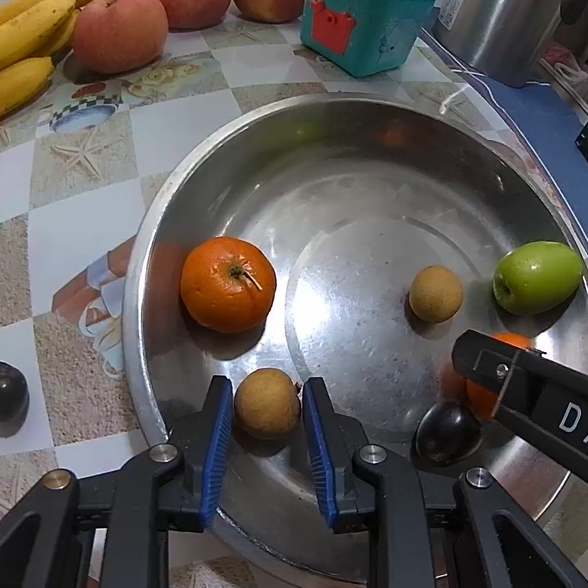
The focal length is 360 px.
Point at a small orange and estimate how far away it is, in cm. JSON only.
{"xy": [226, 278], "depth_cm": 12.2}
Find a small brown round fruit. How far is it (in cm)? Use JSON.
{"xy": [265, 398], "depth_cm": 11.3}
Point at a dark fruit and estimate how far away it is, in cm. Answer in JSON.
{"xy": [2, 390], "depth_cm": 11.0}
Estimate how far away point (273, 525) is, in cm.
10.0
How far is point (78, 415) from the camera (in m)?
0.128
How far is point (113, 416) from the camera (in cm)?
12.9
